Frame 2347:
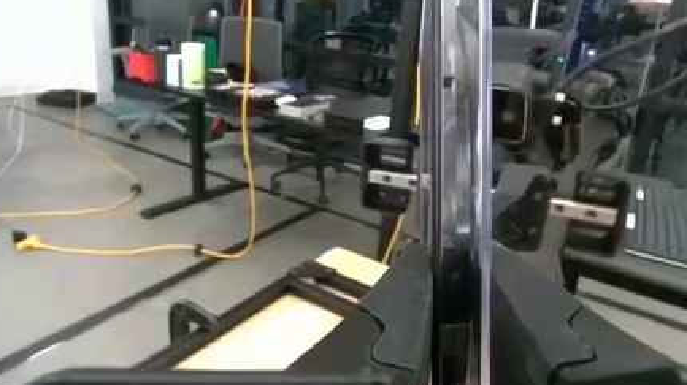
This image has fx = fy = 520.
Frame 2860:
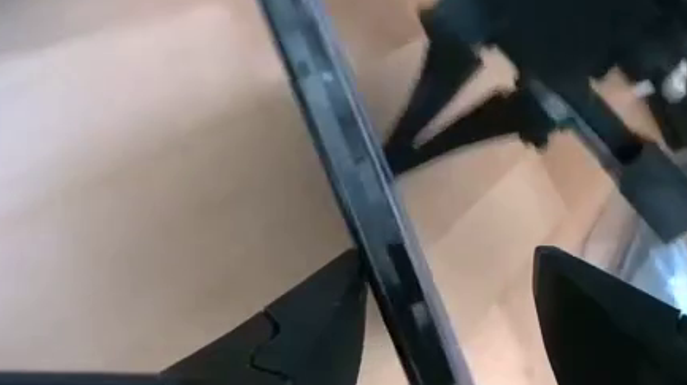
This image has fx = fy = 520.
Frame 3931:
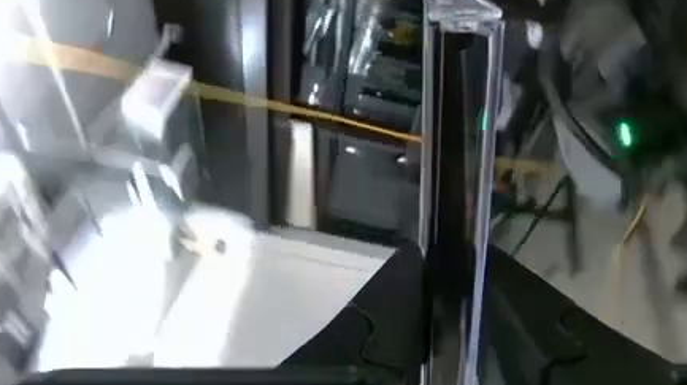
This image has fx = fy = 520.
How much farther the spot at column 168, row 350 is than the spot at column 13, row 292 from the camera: 1.11 m.
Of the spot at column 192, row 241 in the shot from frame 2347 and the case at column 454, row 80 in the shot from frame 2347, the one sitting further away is the spot at column 192, row 241 in the shot from frame 2347.
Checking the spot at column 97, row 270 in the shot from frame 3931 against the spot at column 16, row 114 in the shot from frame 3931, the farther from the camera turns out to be the spot at column 97, row 270 in the shot from frame 3931.
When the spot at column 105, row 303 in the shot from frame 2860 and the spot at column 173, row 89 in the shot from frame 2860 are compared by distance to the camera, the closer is the spot at column 105, row 303 in the shot from frame 2860.
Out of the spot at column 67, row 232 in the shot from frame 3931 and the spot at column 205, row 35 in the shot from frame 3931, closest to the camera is the spot at column 67, row 232 in the shot from frame 3931.
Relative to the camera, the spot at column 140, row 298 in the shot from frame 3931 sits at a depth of 3.96 m.
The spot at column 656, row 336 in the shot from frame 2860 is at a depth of 0.06 m.
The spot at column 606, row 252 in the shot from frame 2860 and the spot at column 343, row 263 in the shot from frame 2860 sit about 0.32 m from each other.
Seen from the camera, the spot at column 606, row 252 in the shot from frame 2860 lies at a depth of 0.35 m.
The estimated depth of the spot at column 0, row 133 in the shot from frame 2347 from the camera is 4.39 m.
